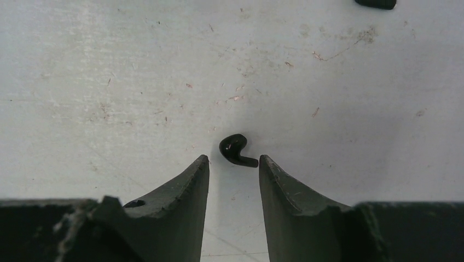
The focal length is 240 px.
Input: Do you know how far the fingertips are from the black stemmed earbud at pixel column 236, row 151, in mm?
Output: The gap is 9 millimeters.
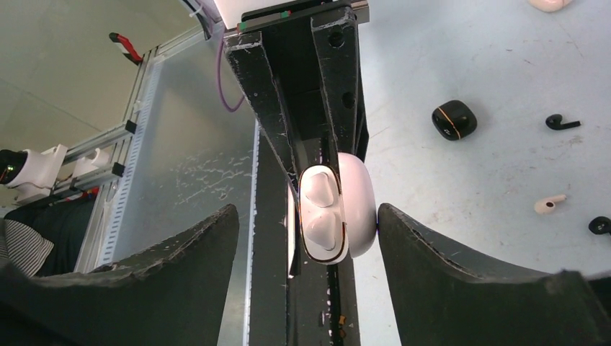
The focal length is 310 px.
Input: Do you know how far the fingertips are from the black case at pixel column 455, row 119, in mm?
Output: The gap is 308 millimeters.
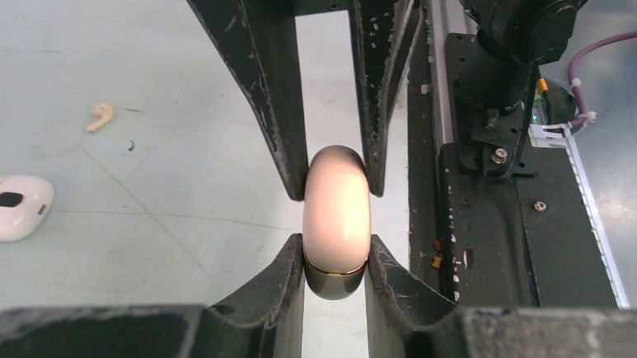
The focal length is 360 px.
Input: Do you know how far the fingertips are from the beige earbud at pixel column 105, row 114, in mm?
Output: The gap is 305 millimeters.
